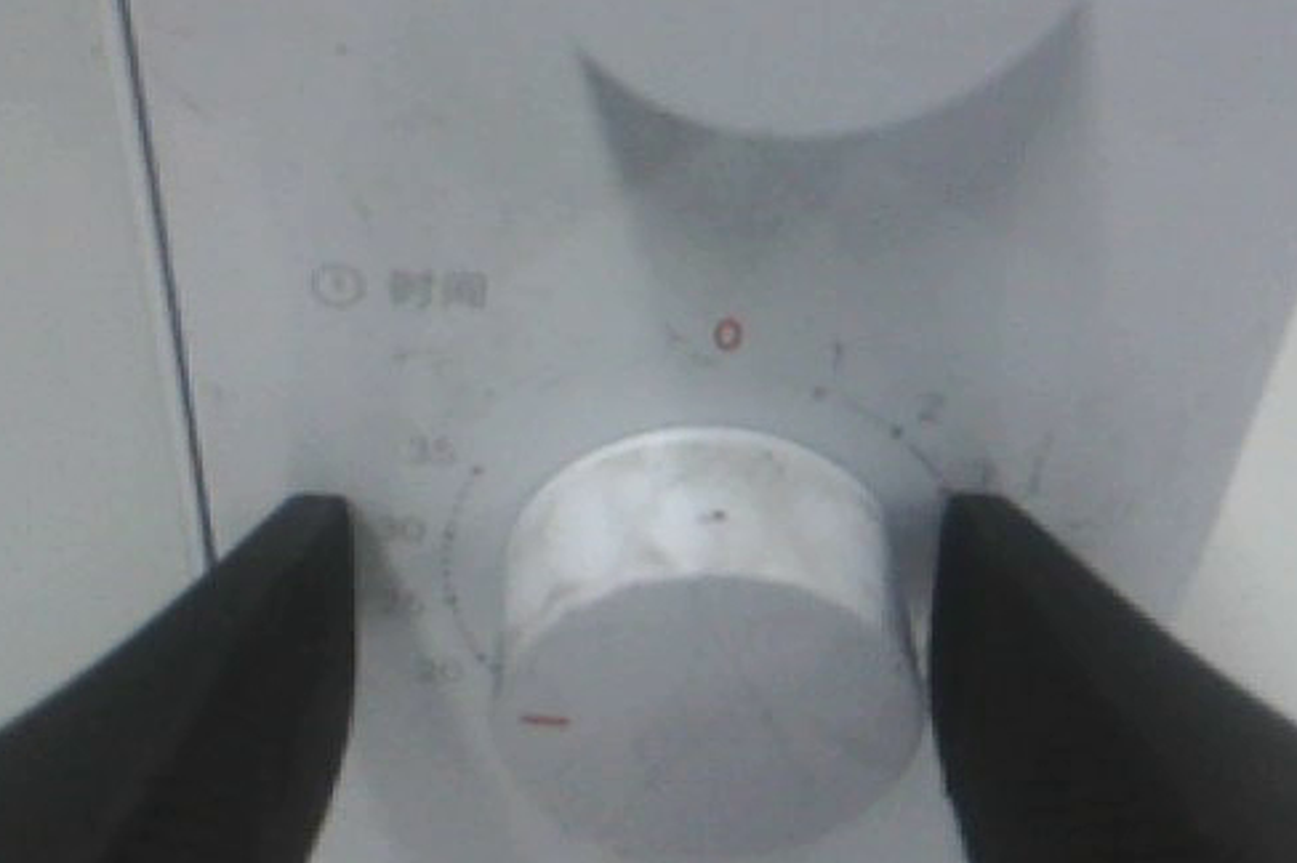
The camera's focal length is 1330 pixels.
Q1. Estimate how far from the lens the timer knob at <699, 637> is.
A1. ~4.2 in.

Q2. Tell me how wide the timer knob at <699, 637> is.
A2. ~1.3 in.

